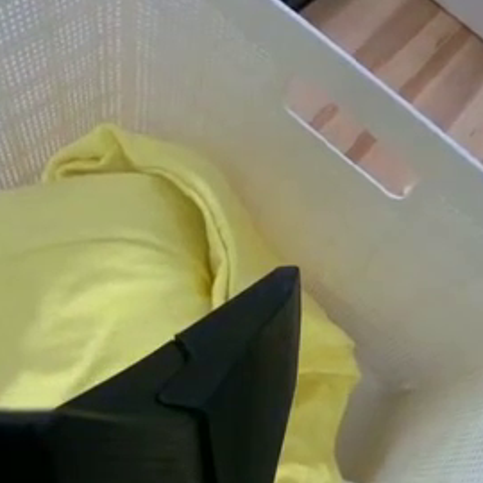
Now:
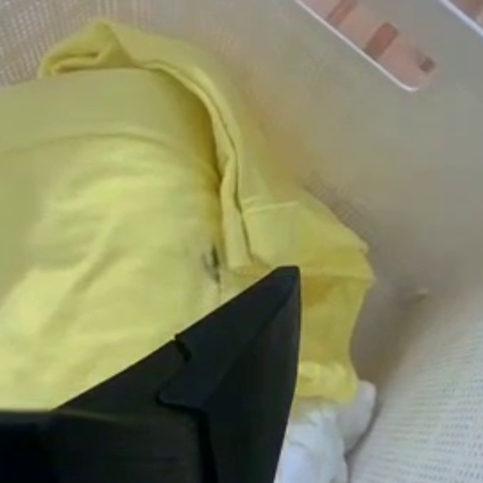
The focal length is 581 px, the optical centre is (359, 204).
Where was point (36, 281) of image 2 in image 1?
[29, 387]
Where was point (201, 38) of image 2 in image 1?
[199, 141]
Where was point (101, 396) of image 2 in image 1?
on the gripper
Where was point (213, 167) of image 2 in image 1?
[207, 270]
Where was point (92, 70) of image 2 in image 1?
[94, 174]
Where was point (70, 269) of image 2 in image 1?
[64, 373]
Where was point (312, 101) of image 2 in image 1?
[303, 202]
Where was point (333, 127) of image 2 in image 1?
[323, 227]
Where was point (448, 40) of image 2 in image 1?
[430, 155]
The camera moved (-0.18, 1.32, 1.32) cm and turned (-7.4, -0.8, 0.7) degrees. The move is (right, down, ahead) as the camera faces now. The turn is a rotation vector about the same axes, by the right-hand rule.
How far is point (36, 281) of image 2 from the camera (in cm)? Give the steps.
Same point in image 1: (29, 387)
Lens distortion: small
Without the rotation = (29, 387) rotated by (7.4, 0.8, -0.7) degrees = (52, 310)
Parallax in y = 310 - 281 = 29 px
Pixels from centre = 310 - 204 = 106 px
Depth = (focal length * move down - pixels from centre * move ahead) / parallax = (581 * 1.32 - 106 * 1.32) / 29 = (766.92 - 139.92) / 29 = 627 / 29 = 21.6 cm
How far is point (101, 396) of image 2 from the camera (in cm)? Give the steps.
Same point in image 1: it moves with the camera, so can't triangulate
Depth by eye: about 6.2 cm
